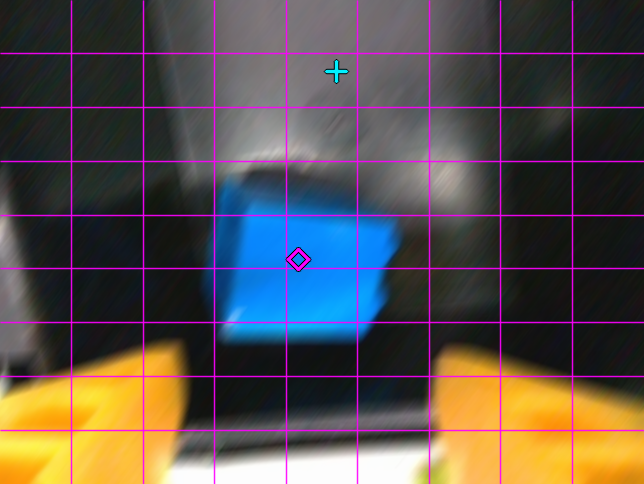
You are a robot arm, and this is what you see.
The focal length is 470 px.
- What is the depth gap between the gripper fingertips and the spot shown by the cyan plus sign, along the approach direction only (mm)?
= 74
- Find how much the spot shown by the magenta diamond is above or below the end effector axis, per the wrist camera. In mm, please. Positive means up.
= 12
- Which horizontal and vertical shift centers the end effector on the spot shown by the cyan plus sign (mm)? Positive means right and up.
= 8, 46
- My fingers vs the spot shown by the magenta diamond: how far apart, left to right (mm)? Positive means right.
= -2
